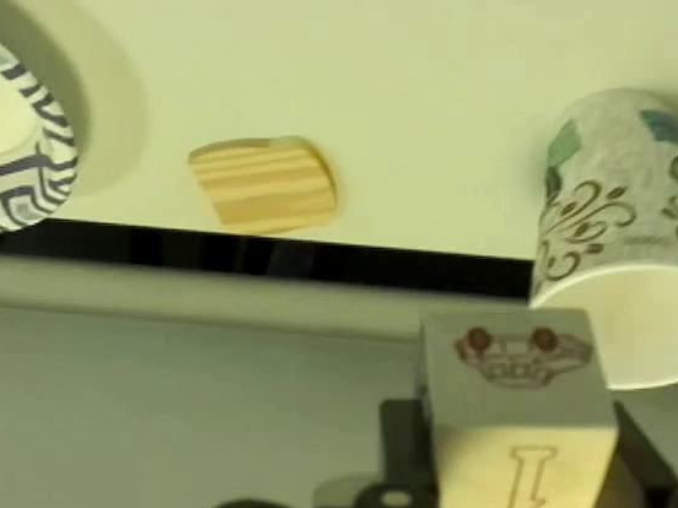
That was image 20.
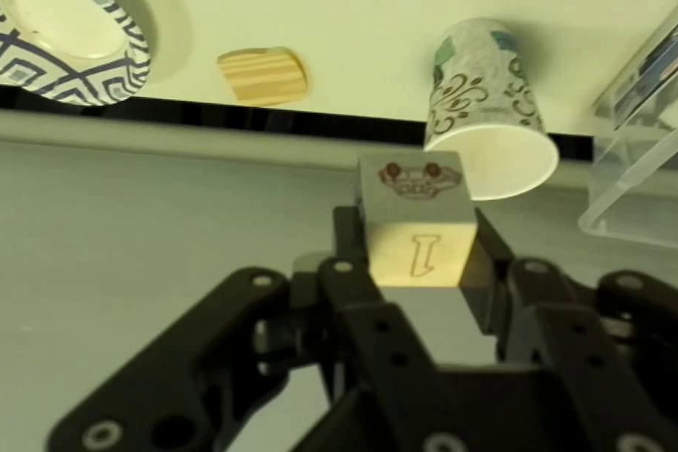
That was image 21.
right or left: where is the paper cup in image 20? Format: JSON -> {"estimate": "right"}
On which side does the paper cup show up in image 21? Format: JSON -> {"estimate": "right"}
